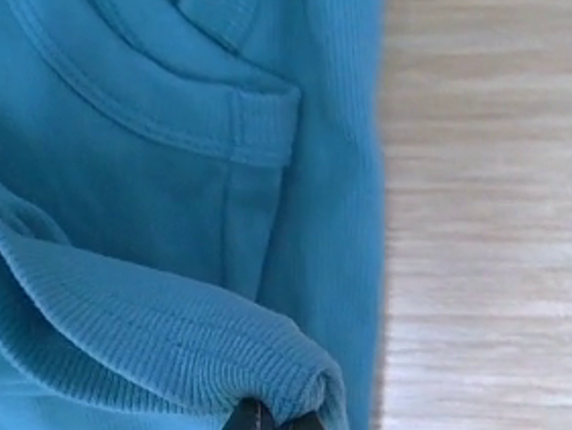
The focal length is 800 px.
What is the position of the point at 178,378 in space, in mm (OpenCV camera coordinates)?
(-19, 28, 135)

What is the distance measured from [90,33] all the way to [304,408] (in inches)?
5.33

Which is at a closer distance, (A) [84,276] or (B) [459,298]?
(A) [84,276]

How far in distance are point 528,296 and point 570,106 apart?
0.179ft

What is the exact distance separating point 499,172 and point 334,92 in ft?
0.169

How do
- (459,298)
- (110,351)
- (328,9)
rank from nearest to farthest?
(110,351)
(328,9)
(459,298)

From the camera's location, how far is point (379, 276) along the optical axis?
22.9cm

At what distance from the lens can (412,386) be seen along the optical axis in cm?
24.4

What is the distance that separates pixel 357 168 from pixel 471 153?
0.033 metres

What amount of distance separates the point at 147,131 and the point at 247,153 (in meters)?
0.028

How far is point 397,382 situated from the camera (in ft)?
0.802

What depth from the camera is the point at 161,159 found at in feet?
0.745

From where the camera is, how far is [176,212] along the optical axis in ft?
0.749

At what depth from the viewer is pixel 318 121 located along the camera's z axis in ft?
0.729

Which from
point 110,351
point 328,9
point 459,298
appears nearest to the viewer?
point 110,351

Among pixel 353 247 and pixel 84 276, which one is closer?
pixel 84 276

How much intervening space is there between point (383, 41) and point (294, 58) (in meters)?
0.025

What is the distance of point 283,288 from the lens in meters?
0.226

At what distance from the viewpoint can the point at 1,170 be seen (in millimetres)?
228

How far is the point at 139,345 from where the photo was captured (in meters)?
0.138

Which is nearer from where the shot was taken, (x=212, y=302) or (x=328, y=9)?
(x=212, y=302)

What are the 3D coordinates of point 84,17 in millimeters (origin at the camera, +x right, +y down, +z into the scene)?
(-54, -53, 222)

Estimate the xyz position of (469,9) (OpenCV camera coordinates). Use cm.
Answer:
(4.8, -5.4, 21.8)
